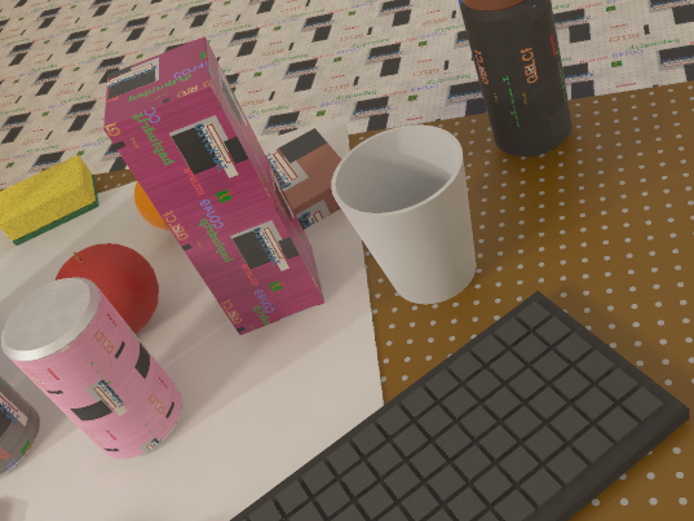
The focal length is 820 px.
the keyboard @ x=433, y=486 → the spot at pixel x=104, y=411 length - 21.9 cm
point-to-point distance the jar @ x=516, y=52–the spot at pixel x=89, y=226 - 44.0 cm
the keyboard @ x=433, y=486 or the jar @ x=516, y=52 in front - the keyboard
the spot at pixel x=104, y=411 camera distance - 53.6 cm
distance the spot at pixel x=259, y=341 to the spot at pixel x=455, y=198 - 19.1 cm
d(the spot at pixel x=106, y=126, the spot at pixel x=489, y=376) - 27.7 cm
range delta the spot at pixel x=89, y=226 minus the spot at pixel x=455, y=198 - 27.2 cm
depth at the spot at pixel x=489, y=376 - 50.6 cm
